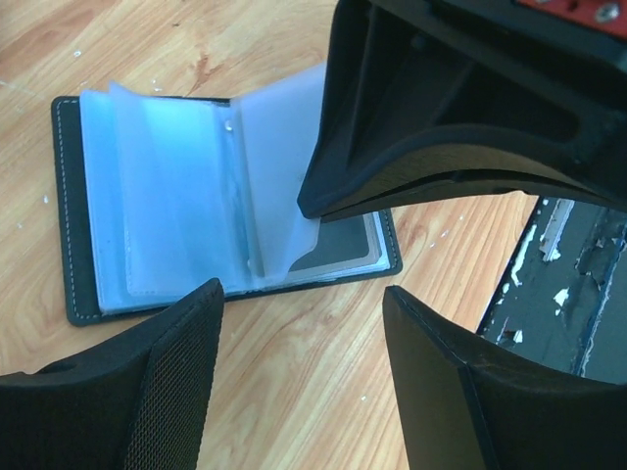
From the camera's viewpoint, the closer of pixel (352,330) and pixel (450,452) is pixel (450,452).
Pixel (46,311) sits seventeen centimetres from the camera.
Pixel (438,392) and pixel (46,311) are sixteen centimetres apart.
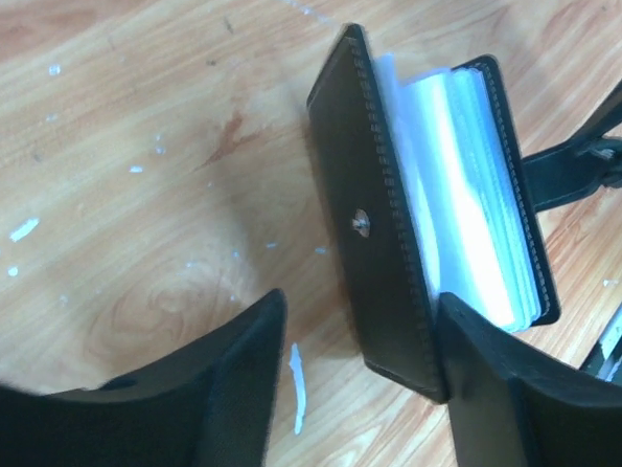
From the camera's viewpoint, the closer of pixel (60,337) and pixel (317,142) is pixel (60,337).
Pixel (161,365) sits nine centimetres from the camera.
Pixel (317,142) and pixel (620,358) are twenty-three centimetres apart.
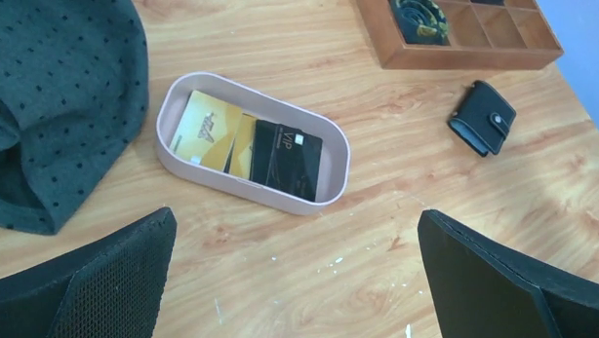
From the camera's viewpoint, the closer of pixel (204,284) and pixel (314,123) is pixel (204,284).
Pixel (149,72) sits forty-three centimetres from the camera.
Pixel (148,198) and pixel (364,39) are thirty-seven centimetres apart.
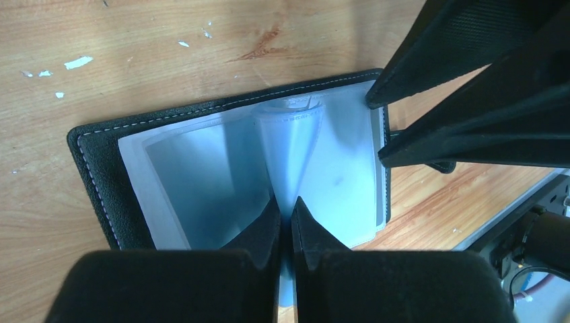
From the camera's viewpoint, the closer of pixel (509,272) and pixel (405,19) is pixel (405,19).
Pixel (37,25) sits ten centimetres from the camera.
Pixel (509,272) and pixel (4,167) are forty-three centimetres apart.
